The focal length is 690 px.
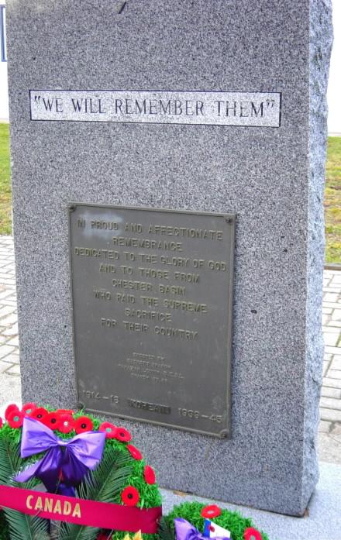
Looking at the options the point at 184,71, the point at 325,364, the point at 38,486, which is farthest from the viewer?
the point at 325,364

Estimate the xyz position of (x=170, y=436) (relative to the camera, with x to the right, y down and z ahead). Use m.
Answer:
(0.00, 0.84, 3.51)

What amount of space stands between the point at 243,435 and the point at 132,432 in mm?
617

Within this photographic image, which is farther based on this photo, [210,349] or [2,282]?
[2,282]

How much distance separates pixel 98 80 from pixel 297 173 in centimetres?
105

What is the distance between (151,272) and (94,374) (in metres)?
0.66

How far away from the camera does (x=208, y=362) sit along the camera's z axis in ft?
10.8

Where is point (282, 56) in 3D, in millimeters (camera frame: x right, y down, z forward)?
(466, -887, 2877)

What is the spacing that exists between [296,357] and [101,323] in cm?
100

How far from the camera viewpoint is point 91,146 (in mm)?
3348

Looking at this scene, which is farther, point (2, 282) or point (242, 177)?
point (2, 282)

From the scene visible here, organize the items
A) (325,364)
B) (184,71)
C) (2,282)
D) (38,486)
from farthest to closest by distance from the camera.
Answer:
(2,282)
(325,364)
(184,71)
(38,486)

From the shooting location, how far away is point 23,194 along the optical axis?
3557 millimetres

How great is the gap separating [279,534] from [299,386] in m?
0.69

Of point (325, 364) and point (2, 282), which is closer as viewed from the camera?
point (325, 364)

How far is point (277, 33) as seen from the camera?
2.88 meters

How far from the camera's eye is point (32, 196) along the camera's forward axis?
11.6 feet

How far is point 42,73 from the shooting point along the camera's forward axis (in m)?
3.38

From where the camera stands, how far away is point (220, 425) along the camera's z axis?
335 cm

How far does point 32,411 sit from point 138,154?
4.25 feet

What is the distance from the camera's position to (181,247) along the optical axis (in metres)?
3.25

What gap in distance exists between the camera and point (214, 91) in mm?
3035

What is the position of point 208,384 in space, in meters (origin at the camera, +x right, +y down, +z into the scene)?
(0.18, 0.55, 3.33)
